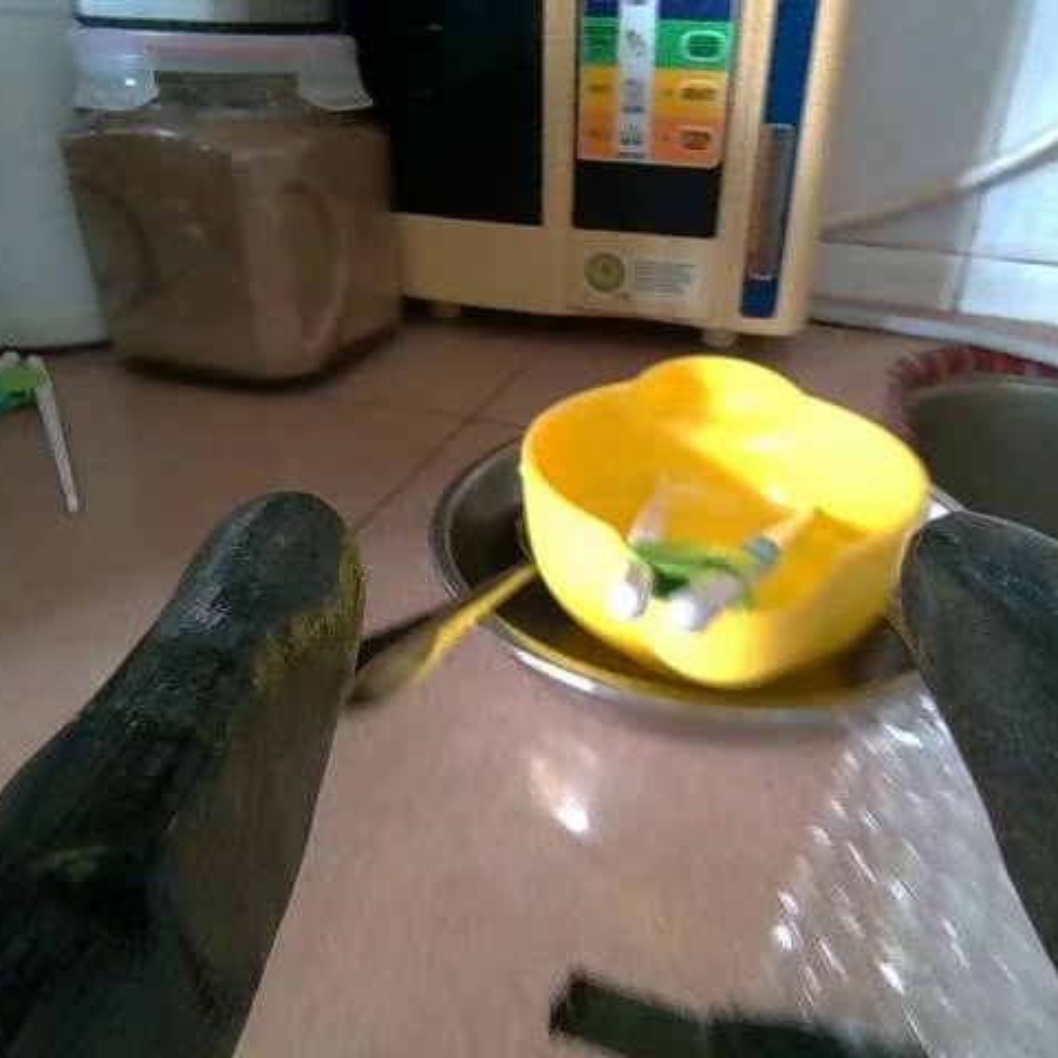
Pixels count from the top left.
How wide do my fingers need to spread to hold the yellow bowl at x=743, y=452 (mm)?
106 mm

